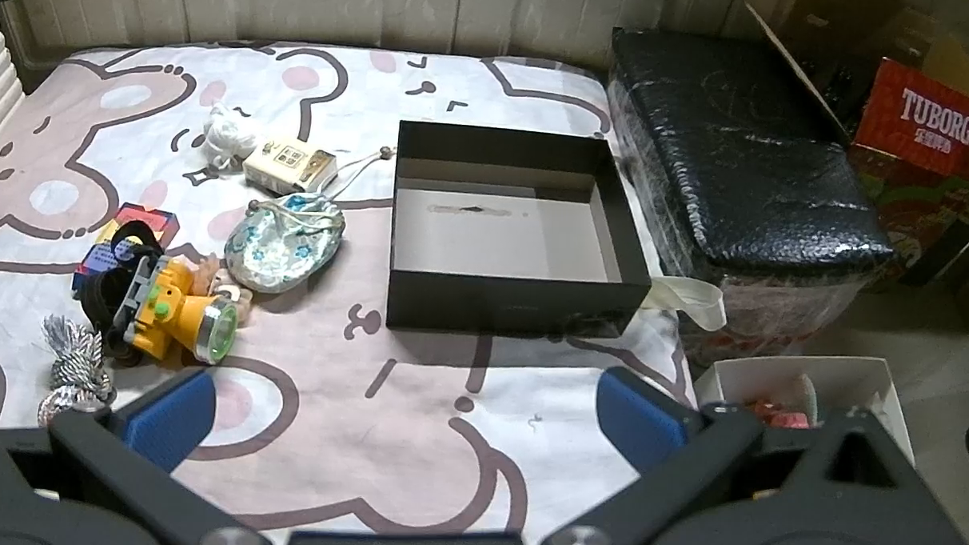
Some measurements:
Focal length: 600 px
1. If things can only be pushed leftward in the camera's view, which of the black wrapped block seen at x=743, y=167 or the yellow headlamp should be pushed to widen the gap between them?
The yellow headlamp
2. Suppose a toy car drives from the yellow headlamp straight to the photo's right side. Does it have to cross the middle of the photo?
Yes
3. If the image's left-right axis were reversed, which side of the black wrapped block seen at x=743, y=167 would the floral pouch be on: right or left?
Right
